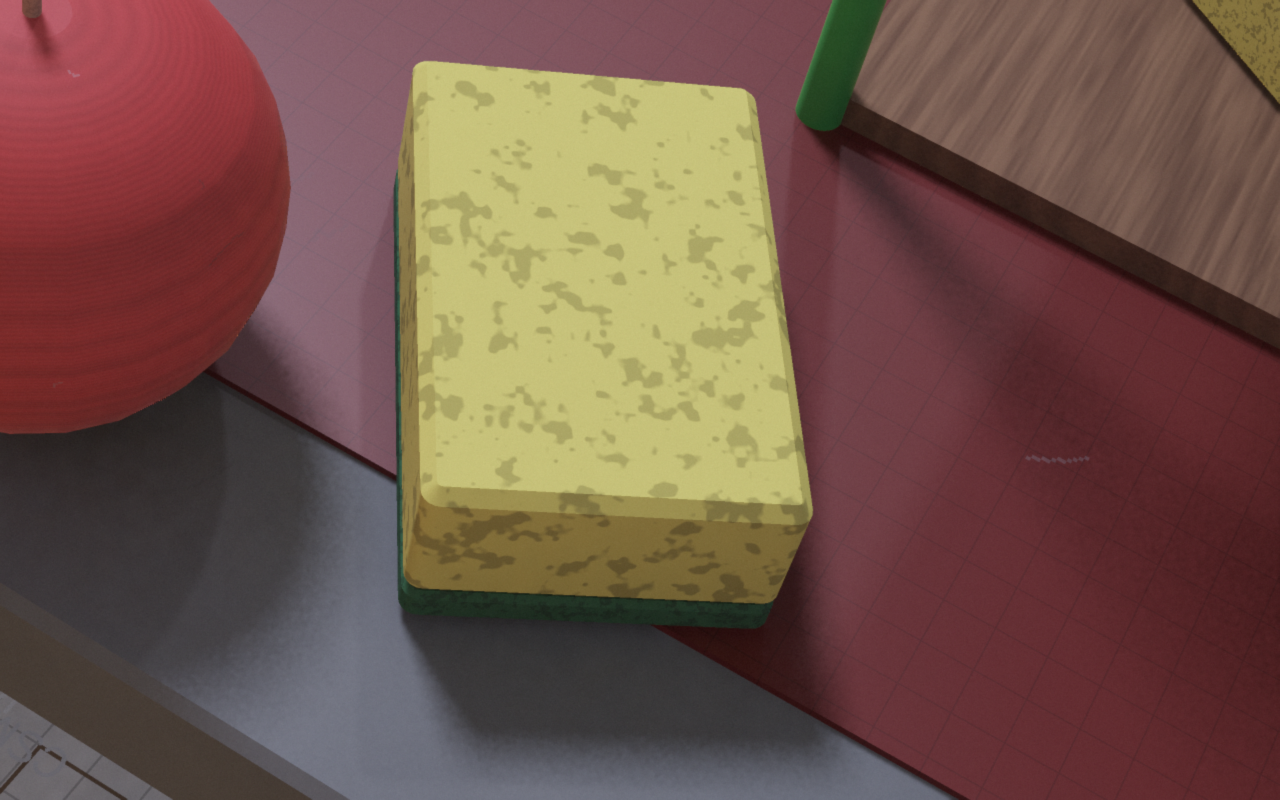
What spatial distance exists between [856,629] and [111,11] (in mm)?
141

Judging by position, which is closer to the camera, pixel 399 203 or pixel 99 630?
pixel 99 630

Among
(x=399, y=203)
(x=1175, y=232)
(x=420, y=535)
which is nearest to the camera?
(x=420, y=535)

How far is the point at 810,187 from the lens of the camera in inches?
16.11

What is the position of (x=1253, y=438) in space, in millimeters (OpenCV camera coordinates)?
(103, 6, 394)

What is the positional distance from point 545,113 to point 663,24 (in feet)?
0.23

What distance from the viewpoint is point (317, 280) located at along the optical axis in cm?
37.5

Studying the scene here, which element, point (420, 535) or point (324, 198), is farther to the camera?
point (324, 198)

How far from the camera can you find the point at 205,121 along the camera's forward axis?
31.3 cm

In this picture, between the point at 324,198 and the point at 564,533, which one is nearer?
the point at 564,533

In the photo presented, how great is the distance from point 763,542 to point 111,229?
0.326ft

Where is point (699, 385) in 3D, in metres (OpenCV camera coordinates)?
(0.009, -0.002, 0.337)

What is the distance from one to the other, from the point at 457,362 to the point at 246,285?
3.1 cm

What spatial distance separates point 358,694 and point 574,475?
1.77 inches

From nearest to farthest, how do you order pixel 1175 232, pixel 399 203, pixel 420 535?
pixel 420 535 < pixel 399 203 < pixel 1175 232

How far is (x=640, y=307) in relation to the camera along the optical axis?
344 millimetres

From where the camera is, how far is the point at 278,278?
0.37 m

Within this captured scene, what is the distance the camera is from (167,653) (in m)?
0.33

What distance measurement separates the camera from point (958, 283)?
0.40 metres

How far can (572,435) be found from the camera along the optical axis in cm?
32.8

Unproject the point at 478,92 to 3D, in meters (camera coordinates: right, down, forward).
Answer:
(-0.025, -0.048, 0.365)

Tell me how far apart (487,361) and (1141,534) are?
0.11 metres

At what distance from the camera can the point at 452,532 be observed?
32.4cm
